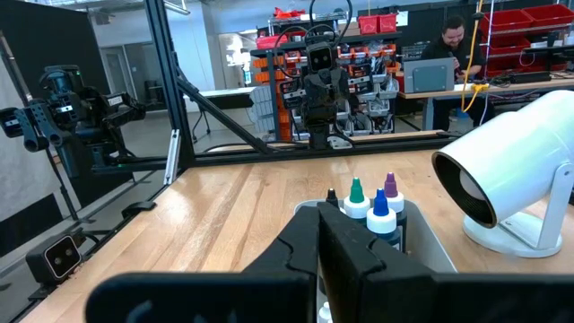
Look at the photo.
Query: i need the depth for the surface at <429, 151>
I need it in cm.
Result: ~71.1 centimeters
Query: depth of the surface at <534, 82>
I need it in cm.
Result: ~210.2 centimeters
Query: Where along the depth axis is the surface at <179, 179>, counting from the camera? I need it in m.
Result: ~0.704 meters
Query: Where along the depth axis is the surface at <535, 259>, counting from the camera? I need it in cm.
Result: ~33.3 centimeters
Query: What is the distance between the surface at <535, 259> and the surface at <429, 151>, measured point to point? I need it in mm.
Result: ~407 millimeters
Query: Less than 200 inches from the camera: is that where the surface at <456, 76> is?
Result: Yes
